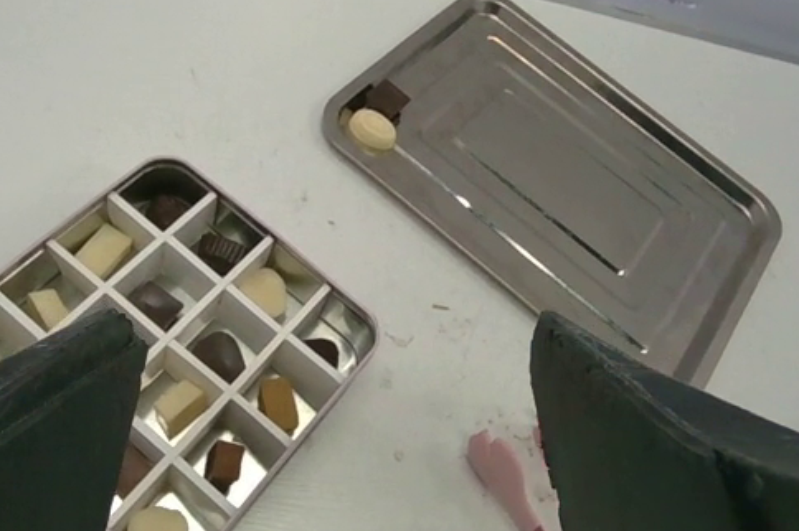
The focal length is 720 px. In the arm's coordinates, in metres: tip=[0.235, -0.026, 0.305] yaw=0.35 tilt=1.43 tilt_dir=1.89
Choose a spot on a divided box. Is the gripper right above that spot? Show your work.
Divided box: at (189, 263)
Spot straight below the gripper: (214, 528)
Gap right in the image ≈ -0.032 m
Gap up in the image ≈ 0.137 m
Image right, in the arm's axes = (cos(yaw), sin(yaw)) = (cos(0.35), sin(0.35)) = (0.939, 0.343)
Image up, in the arm's axes = (-sin(yaw), cos(yaw)) = (-0.343, 0.939)
Move = gap right × image right + gap up × image up = -0.032 × (0.939, 0.343) + 0.137 × (-0.343, 0.939) = (-0.077, 0.118) m
New position = tip + move = (0.235, -0.026) + (-0.077, 0.118) = (0.158, 0.092) m
Length of the move = √((-0.077)² + 0.118²) = 0.141 m
Lined up (within 0.02 m)? 0.141 ≥ 0.02, so no
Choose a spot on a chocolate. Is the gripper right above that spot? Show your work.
Chocolate: at (103, 249)
Spot straight below the gripper: (214, 528)
Gap right in the image ≈ -0.082 m
Gap up in the image ≈ 0.146 m
Image right, in the arm's axes = (cos(yaw), sin(yaw)) = (cos(0.35), sin(0.35)) = (0.939, 0.343)
Image up, in the arm's axes = (-sin(yaw), cos(yaw)) = (-0.343, 0.939)
Move = gap right × image right + gap up × image up = -0.082 × (0.939, 0.343) + 0.146 × (-0.343, 0.939) = (-0.127, 0.109) m
New position = tip + move = (0.235, -0.026) + (-0.127, 0.109) = (0.108, 0.083) m
Length of the move = √((-0.127)² + 0.109²) = 0.167 m
Lined up (within 0.02 m)? 0.167 ≥ 0.02, so no
